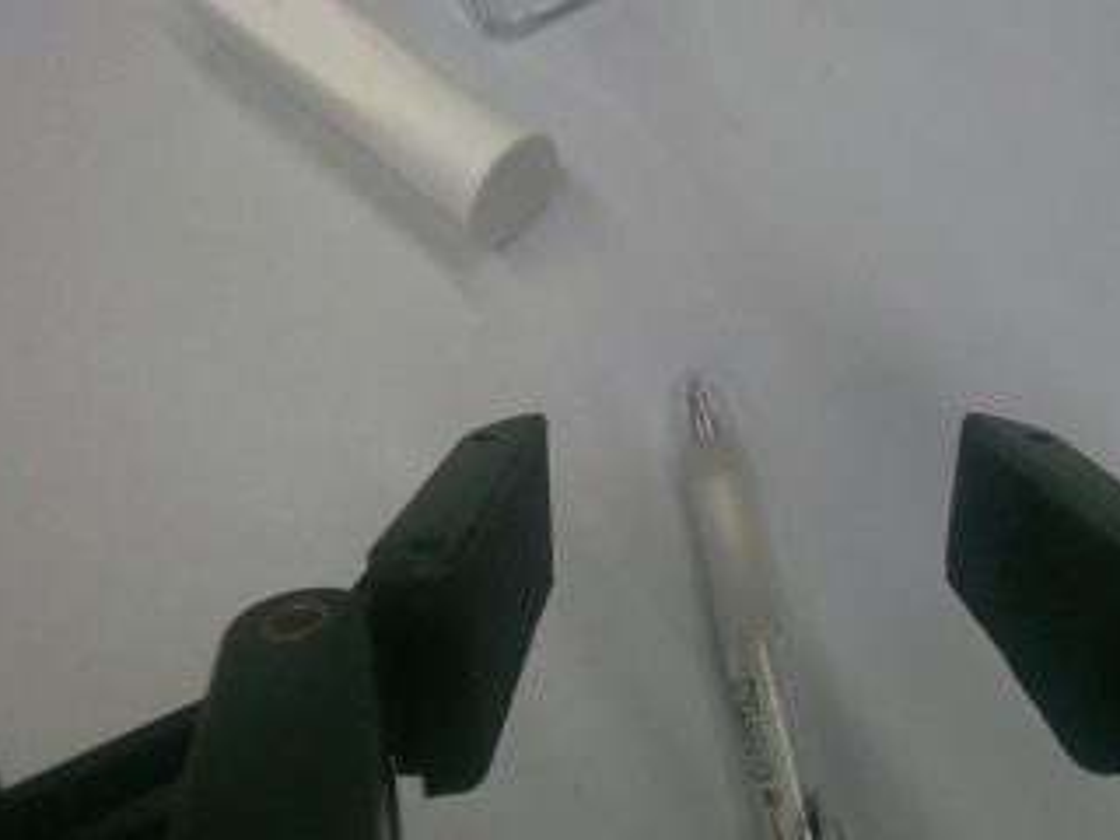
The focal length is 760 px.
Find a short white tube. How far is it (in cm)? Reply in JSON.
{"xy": [390, 110], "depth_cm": 15.2}
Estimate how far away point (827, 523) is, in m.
0.16
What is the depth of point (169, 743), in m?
0.06
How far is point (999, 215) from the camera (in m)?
0.18
